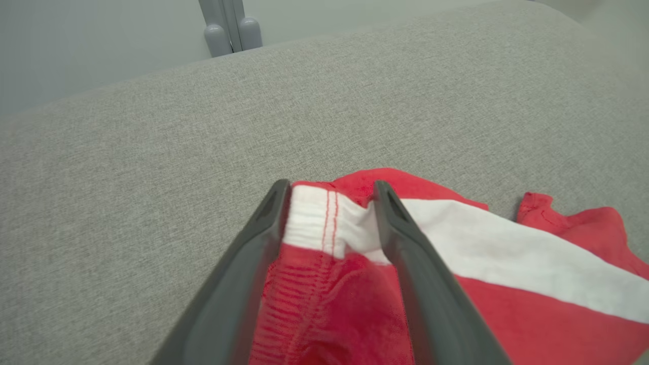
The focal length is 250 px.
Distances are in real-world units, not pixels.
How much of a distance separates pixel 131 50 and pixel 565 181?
2.089ft

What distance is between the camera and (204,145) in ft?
0.596

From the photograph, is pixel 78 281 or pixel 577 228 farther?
pixel 577 228

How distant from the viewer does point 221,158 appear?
176mm

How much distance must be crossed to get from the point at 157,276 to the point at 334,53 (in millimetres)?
241

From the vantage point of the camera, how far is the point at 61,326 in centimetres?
12.0

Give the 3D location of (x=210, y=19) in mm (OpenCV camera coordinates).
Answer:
(-214, -289, 453)

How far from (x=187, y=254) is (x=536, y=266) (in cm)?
18.9

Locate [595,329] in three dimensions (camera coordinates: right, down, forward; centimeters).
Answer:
(13.7, 7.9, 11.6)

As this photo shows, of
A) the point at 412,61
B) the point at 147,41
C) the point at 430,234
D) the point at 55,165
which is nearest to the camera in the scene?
the point at 430,234

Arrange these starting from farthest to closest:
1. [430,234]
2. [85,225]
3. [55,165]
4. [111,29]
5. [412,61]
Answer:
[111,29], [412,61], [55,165], [85,225], [430,234]

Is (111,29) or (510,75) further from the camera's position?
(111,29)

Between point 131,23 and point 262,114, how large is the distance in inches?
15.55

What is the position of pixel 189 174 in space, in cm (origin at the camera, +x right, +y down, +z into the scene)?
(-9.2, 0.0, 16.8)

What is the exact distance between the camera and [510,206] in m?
0.179

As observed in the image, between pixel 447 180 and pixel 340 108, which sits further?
pixel 340 108

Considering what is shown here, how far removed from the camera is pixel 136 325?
12.4 cm

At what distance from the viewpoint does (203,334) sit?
5.2 centimetres

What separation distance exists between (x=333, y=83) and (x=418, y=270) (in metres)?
0.196

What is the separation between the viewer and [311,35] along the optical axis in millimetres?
566

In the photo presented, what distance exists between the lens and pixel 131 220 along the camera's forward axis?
15.0cm

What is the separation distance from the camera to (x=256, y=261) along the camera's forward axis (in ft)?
0.229

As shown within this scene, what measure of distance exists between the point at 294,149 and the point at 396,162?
77 millimetres
